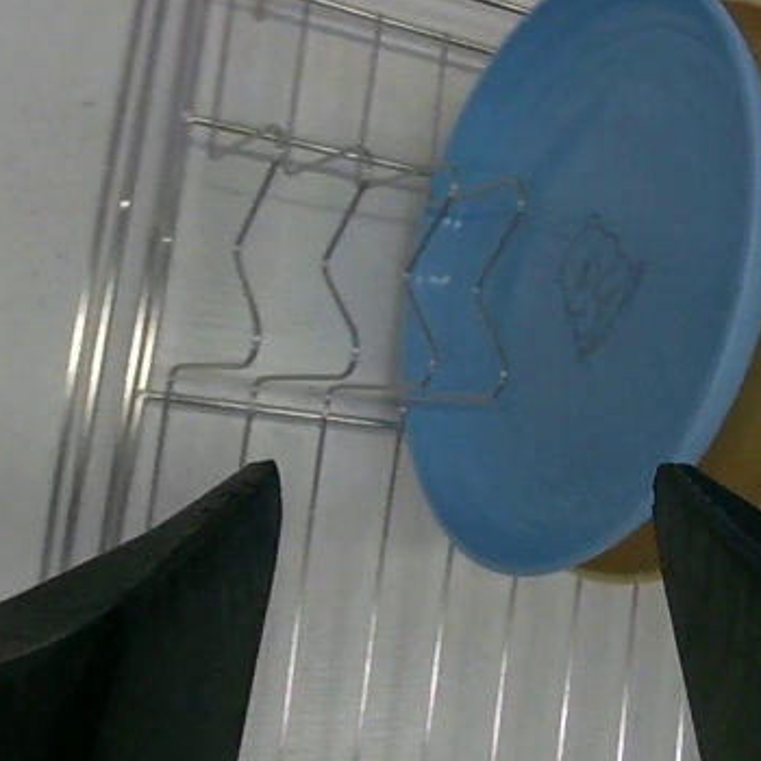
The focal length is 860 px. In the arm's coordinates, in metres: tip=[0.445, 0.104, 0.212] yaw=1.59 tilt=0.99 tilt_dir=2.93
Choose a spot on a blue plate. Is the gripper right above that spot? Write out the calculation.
Blue plate: pixel (618, 216)
Spot straight below the gripper: (291, 464)
Error right in the image ≈ 0.084 m
Error up in the image ≈ 0.079 m
Image right, in the arm's axes = (cos(yaw), sin(yaw)) = (cos(1.59), sin(1.59)) = (-0.019, 1.000)
Image up, in the arm's axes = (-sin(yaw), cos(yaw)) = (-1.000, -0.019)
Move = error right × image right + error up × image up = 0.084 × (-0.019, 1.000) + 0.079 × (-1.000, -0.019) = (-0.081, 0.082) m
Target = tip + move = (0.445, 0.104) + (-0.081, 0.082) = (0.364, 0.186) m
Distance to move = √((-0.081)² + 0.082²) = 0.115 m
Lined up (within 0.02 m)? 0.115 ≥ 0.02, so no
